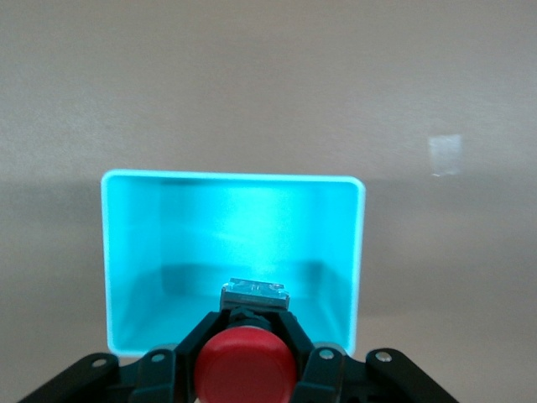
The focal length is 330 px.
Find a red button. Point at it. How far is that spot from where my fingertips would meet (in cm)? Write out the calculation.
Where the fingertips would meet: pixel (250, 328), depth ≈ 16.4 cm
Red button: pixel (245, 366), depth ≈ 10.0 cm
Ahead = object depth − fingertip depth = 10.0 − 16.4 = -6.4 cm
Right of the fingertips ≈ 0.2 cm
Down from the fingertips ≈ -1.3 cm
Straight-line distance = √(ahead² + right² + down²) = √((-6.4)² + 0.2² + (-1.3)²) = 6.5 cm
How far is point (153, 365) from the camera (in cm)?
9.5
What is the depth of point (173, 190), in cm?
25.8
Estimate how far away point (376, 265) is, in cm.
26.5
